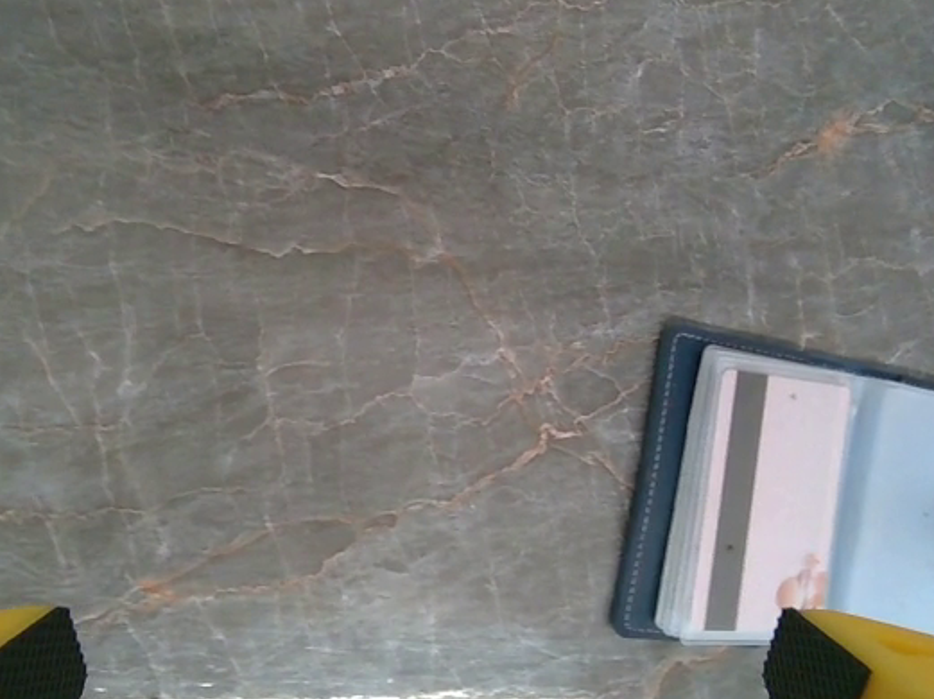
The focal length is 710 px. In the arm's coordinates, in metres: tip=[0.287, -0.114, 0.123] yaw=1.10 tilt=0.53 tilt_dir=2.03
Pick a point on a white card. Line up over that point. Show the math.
White card: pixel (755, 506)
Where the gripper would land: (297, 492)
Gap right in the image ≈ 0.149 m
Gap up in the image ≈ -0.014 m
Image right, in the arm's axes = (cos(yaw), sin(yaw)) = (cos(1.10), sin(1.10)) = (0.454, 0.891)
Image up, in the arm's axes = (-sin(yaw), cos(yaw)) = (-0.891, 0.454)
Move = gap right × image right + gap up × image up = 0.149 × (0.454, 0.891) + (-0.014) × (-0.891, 0.454) = (0.080, 0.126) m
Target = tip + move = (0.287, -0.114) + (0.080, 0.126) = (0.367, 0.012) m
Distance to move = √(0.080² + 0.126²) = 0.149 m
Lined up before moving (within 0.02 m)? 0.149 ≥ 0.02, so no
